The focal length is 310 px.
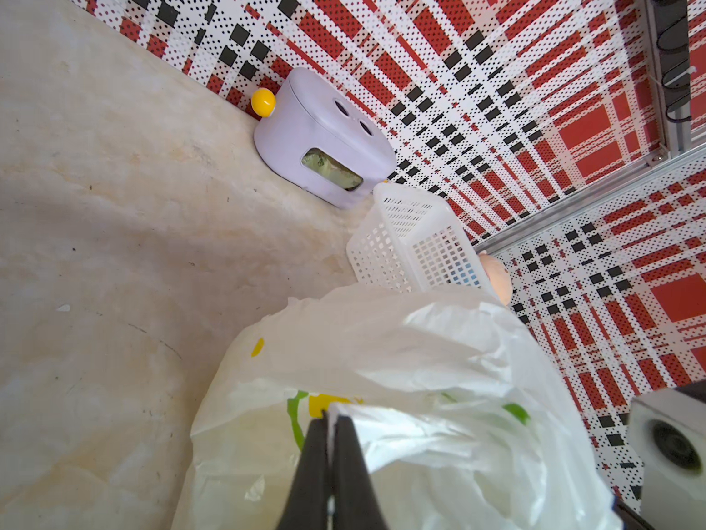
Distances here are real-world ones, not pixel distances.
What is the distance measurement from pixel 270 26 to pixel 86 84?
0.23 meters

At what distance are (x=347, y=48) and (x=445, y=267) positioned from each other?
0.38 metres

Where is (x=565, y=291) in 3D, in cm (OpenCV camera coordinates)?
(49.6, 5.8, 76.8)

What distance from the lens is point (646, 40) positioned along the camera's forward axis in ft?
1.54

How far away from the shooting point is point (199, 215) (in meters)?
0.31

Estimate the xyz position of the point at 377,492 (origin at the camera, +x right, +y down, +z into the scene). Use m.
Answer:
(0.008, 0.076, 0.111)

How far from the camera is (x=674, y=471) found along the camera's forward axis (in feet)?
0.54

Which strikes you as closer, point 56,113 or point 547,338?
point 56,113

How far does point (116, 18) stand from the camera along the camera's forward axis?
349 mm

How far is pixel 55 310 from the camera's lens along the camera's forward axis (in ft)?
0.65

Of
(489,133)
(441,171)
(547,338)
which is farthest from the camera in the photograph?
(547,338)

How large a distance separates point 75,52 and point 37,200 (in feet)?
0.57

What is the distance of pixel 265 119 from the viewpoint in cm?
39.5

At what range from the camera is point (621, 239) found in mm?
721

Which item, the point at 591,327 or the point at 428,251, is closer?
the point at 428,251

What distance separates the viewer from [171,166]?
312 millimetres

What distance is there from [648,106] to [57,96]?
0.87 m

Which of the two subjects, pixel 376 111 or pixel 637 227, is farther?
pixel 637 227

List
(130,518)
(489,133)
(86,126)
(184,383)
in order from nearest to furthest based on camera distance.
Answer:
(130,518), (184,383), (86,126), (489,133)

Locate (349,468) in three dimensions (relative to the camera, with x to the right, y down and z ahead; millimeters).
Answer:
(-1, 45, 73)

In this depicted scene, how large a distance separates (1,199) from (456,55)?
543mm

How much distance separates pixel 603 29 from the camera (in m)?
0.46

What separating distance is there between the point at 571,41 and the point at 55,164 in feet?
2.14
